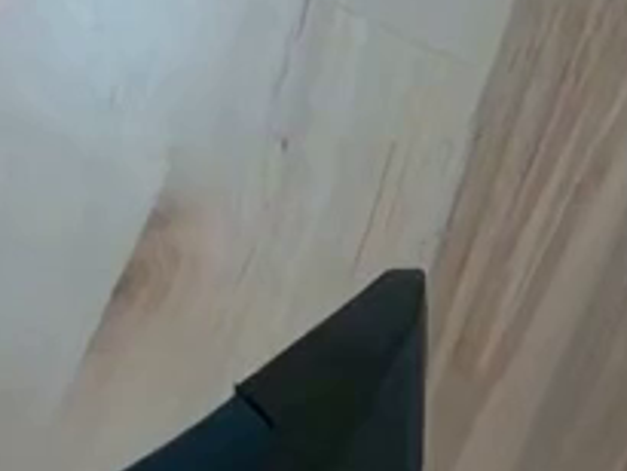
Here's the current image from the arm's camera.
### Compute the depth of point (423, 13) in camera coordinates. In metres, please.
0.190 metres

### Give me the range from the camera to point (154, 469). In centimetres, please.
6.8 centimetres

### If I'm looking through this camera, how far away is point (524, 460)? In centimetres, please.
19.4 centimetres

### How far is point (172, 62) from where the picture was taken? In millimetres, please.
193 millimetres

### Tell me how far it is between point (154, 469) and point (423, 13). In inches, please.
5.5 inches

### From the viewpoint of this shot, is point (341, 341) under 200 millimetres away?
yep

